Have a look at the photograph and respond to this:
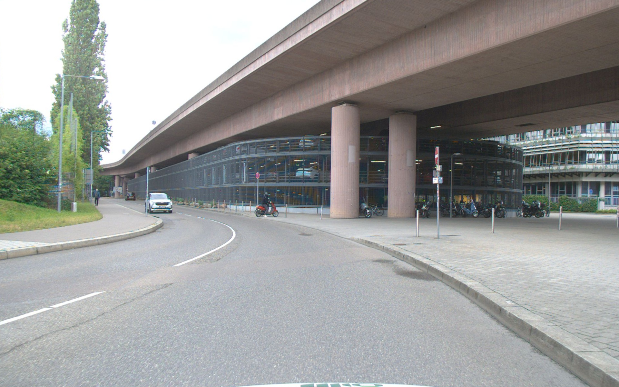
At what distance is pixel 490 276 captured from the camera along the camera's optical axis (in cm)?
902

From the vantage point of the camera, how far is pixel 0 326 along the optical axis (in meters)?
5.77

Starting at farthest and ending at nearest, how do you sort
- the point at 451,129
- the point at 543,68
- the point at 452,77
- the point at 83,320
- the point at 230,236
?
the point at 451,129 → the point at 452,77 → the point at 543,68 → the point at 230,236 → the point at 83,320

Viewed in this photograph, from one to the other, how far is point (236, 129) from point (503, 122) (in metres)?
27.8

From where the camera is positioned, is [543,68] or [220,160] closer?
[543,68]

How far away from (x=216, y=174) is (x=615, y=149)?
5420 centimetres

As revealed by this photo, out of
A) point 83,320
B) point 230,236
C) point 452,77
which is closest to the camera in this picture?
point 83,320

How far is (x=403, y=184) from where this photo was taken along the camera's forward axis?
37607mm

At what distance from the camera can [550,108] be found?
3811 centimetres

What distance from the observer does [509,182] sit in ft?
161

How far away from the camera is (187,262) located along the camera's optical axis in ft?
37.7

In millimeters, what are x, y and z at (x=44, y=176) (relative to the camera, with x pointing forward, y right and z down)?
(32280, -16718, -840)

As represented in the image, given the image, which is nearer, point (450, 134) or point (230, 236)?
point (230, 236)

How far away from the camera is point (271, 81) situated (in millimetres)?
41754

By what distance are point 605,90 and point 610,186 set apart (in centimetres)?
4855

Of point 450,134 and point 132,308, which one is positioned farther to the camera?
point 450,134

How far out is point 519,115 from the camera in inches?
1599

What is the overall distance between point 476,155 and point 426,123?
23.1 feet

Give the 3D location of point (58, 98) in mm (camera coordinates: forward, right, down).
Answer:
(73165, -35959, -12353)

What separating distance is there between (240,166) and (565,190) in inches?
2095

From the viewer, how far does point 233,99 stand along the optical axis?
49774 mm

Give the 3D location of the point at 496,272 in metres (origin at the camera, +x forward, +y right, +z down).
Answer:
(9.49, 3.31, 1.43)

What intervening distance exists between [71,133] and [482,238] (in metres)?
30.2
